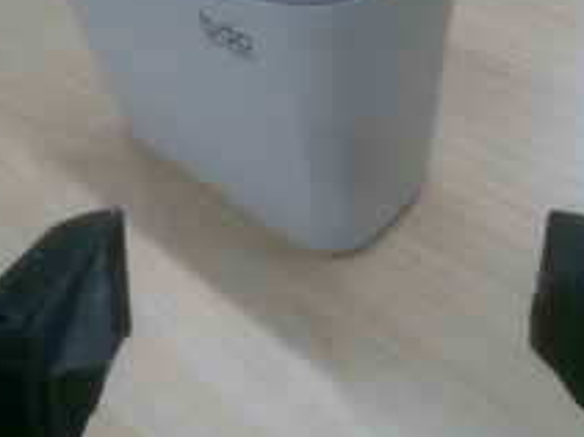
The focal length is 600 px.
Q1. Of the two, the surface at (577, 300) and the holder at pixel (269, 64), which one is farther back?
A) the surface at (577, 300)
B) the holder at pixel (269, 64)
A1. B

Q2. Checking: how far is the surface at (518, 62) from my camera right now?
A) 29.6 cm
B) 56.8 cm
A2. A

